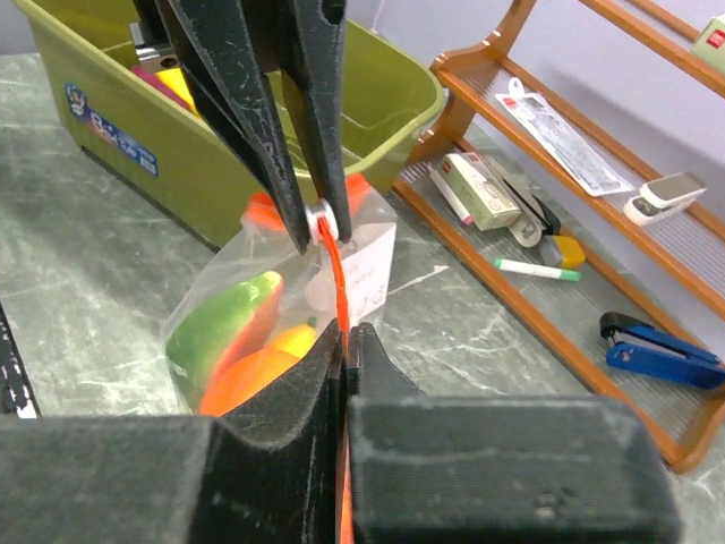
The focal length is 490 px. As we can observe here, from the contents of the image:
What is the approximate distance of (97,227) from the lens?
0.49m

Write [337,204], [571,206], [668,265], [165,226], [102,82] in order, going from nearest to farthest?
[337,204], [102,82], [668,265], [165,226], [571,206]

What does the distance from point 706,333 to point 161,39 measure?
2.333 feet

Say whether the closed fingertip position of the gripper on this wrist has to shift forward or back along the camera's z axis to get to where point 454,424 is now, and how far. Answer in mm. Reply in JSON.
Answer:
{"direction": "back", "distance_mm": 117}

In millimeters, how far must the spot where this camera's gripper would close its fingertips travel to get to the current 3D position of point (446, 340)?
396

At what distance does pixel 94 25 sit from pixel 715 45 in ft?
2.04

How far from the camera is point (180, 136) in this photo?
1.316ft

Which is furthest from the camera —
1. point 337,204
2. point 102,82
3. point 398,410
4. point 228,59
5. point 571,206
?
point 571,206

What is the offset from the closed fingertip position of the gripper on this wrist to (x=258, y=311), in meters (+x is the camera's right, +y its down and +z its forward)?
(-0.038, -0.003, 0.046)

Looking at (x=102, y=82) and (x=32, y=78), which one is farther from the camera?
(x=32, y=78)

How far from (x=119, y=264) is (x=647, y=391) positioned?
0.59 meters

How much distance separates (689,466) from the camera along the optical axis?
481 mm

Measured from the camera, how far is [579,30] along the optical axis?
0.66m

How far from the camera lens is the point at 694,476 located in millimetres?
512

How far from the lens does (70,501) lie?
0.03 meters

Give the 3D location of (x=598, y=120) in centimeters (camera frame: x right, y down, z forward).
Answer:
(33.0, -21.1, 67.6)

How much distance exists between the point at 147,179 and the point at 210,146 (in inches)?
5.17

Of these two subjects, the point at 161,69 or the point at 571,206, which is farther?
the point at 571,206

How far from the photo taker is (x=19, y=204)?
1.588 feet

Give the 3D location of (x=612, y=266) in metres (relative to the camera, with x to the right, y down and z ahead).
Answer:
(0.336, -0.007, 0.653)

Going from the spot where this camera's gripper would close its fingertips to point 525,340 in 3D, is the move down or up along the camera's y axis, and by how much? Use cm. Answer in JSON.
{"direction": "down", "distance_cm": 6.1}

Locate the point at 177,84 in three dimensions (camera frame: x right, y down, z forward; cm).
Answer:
(-18.9, -19.1, 50.0)

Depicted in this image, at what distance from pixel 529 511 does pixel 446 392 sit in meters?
0.48

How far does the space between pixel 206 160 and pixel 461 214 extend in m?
0.34

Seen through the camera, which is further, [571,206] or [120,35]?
[571,206]

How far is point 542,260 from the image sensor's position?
638 millimetres

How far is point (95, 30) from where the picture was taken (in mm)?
545
